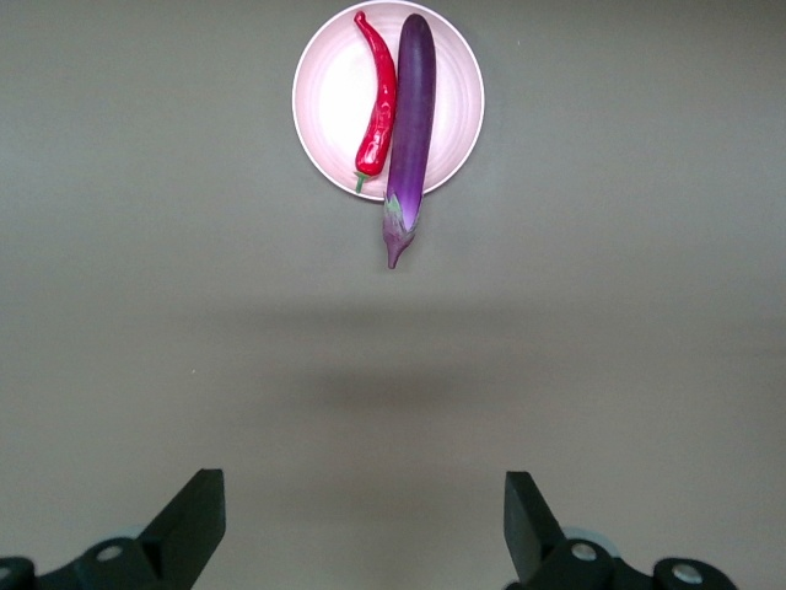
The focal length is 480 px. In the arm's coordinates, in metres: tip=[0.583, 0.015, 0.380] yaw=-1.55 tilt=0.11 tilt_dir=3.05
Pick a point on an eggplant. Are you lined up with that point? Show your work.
Eggplant: at (415, 86)
Going straight down, the gripper lands at: (391, 290)
Error right in the image ≈ 0.028 m
Error up in the image ≈ 0.206 m
Image right, in the arm's axes = (cos(yaw), sin(yaw)) = (cos(-1.55), sin(-1.55)) = (0.021, -1.000)
Image up, in the arm's axes = (-sin(yaw), cos(yaw)) = (1.000, 0.021)
Move = error right × image right + error up × image up = 0.028 × (0.021, -1.000) + 0.206 × (1.000, 0.021) = (0.207, -0.024) m
Target = tip + move = (0.583, 0.015) + (0.207, -0.024) = (0.790, -0.009) m
Distance to move = √(0.207² + (-0.024)²) = 0.208 m
Lined up (within 0.02 m)? 0.208 ≥ 0.02, so no
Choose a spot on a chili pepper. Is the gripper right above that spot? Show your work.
Chili pepper: at (372, 153)
Going straight down, the gripper lands at: (391, 290)
Error right in the image ≈ -0.016 m
Error up in the image ≈ 0.146 m
Image right, in the arm's axes = (cos(yaw), sin(yaw)) = (cos(-1.55), sin(-1.55)) = (0.021, -1.000)
Image up, in the arm's axes = (-sin(yaw), cos(yaw)) = (1.000, 0.021)
Move = error right × image right + error up × image up = -0.016 × (0.021, -1.000) + 0.146 × (1.000, 0.021) = (0.146, 0.019) m
Target = tip + move = (0.583, 0.015) + (0.146, 0.019) = (0.729, 0.034) m
Distance to move = √(0.146² + 0.019²) = 0.147 m
Lined up (within 0.02 m)? 0.147 ≥ 0.02, so no
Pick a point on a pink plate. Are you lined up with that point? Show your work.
Pink plate: at (334, 89)
Going straight down, the gripper lands at: (391, 290)
Error right in the image ≈ -0.056 m
Error up in the image ≈ 0.216 m
Image right, in the arm's axes = (cos(yaw), sin(yaw)) = (cos(-1.55), sin(-1.55)) = (0.021, -1.000)
Image up, in the arm's axes = (-sin(yaw), cos(yaw)) = (1.000, 0.021)
Move = error right × image right + error up × image up = -0.056 × (0.021, -1.000) + 0.216 × (1.000, 0.021) = (0.215, 0.061) m
Target = tip + move = (0.583, 0.015) + (0.215, 0.061) = (0.798, 0.076) m
Distance to move = √(0.215² + 0.061²) = 0.223 m
Lined up (within 0.02 m)? 0.223 ≥ 0.02, so no
